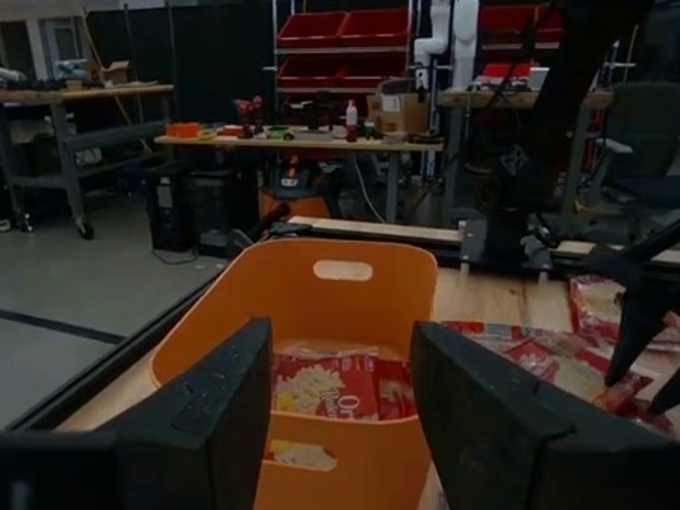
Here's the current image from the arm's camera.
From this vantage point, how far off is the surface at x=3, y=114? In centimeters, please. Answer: 330.0cm
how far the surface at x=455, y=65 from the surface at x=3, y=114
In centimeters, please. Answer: 309.3cm
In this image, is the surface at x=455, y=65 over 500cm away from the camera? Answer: no
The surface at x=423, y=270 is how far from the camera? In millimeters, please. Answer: 456mm
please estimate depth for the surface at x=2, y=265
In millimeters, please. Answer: 2741mm
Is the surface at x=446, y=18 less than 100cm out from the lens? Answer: no
